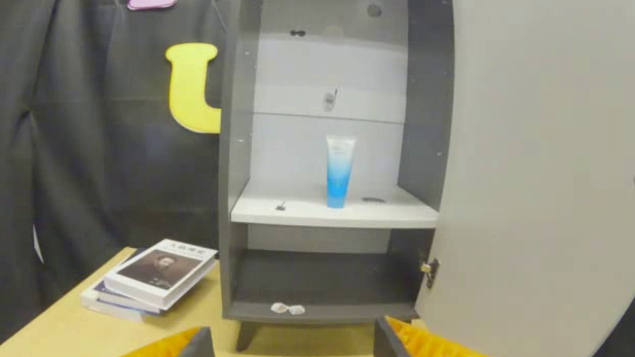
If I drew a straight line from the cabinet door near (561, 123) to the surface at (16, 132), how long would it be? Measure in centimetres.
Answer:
135.2 cm
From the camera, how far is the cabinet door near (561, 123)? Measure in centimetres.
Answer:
26.8 cm
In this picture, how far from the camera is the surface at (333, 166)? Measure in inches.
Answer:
23.2 in
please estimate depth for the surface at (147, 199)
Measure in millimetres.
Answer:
1002 mm
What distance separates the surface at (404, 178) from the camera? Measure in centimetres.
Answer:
80.0 cm
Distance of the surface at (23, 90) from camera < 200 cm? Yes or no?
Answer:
yes
